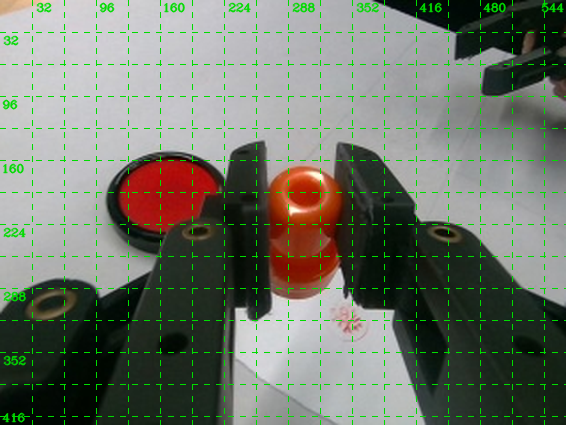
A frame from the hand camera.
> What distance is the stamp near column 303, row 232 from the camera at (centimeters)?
9.9 centimeters
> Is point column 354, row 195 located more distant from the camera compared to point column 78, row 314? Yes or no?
yes
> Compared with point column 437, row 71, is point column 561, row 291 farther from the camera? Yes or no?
no
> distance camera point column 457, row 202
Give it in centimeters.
27.2 centimeters
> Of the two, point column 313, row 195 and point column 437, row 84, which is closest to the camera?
point column 313, row 195
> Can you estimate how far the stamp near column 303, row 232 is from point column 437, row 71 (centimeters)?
36.0 centimeters
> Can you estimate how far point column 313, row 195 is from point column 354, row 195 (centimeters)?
1.4 centimeters
